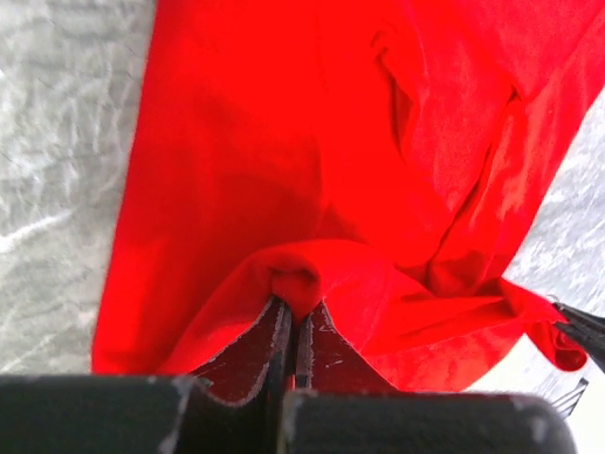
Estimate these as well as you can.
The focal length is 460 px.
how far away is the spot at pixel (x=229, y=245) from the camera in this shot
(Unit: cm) 20.1 centimeters
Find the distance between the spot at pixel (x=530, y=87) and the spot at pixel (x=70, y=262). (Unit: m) 0.243 meters
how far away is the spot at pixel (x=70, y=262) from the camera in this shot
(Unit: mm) 169 millimeters
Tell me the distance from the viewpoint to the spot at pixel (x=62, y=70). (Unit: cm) 14.1 centimeters
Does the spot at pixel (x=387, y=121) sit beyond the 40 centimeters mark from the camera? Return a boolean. False
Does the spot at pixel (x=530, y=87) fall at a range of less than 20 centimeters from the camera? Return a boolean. False
